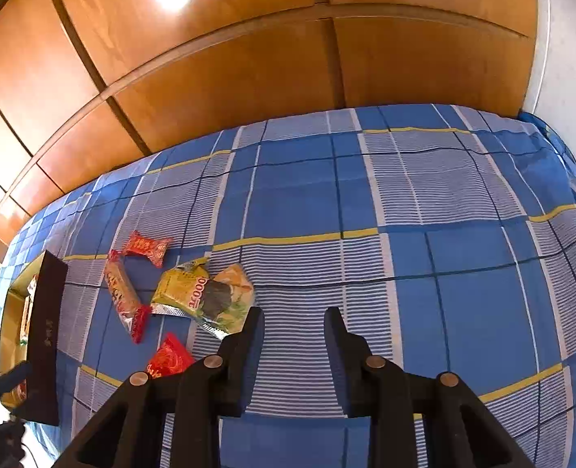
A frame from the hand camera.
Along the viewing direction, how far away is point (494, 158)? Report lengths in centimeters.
23.0

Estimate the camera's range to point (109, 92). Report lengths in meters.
0.322

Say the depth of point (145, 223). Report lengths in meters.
0.304

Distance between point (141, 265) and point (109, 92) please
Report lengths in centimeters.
34.6

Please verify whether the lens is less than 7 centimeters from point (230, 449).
no

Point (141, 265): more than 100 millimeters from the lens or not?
yes

